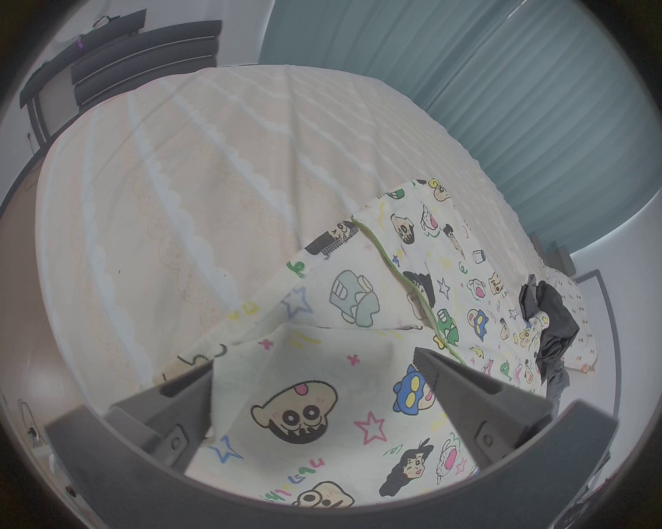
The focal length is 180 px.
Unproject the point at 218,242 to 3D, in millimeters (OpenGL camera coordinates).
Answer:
(-83, 16, -119)

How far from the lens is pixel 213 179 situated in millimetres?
135

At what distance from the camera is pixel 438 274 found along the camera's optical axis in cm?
20.3

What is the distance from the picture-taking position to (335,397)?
9.9cm

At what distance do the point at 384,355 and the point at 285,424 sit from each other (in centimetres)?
8.4

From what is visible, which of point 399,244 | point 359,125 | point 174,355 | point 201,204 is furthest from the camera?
point 359,125

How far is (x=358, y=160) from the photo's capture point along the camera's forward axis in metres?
0.229

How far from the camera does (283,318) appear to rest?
112 millimetres

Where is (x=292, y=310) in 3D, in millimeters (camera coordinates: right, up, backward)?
(-25, -31, -117)

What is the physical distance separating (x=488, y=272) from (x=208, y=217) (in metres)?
0.411

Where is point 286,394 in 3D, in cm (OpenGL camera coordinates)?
(-2.6, -7.8, -9.0)

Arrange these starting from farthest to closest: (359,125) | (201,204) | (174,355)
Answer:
(359,125)
(201,204)
(174,355)

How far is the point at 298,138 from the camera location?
202 mm

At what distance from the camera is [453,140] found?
715mm

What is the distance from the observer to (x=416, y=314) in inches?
6.32

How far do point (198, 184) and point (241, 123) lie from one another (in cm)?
12.4

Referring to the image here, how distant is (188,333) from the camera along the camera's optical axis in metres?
0.089

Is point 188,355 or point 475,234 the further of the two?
point 475,234

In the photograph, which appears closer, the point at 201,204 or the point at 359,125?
the point at 201,204

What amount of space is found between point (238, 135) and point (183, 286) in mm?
181

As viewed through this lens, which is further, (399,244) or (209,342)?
(399,244)

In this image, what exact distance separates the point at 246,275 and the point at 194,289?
3.8cm

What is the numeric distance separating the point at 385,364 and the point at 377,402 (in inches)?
1.13
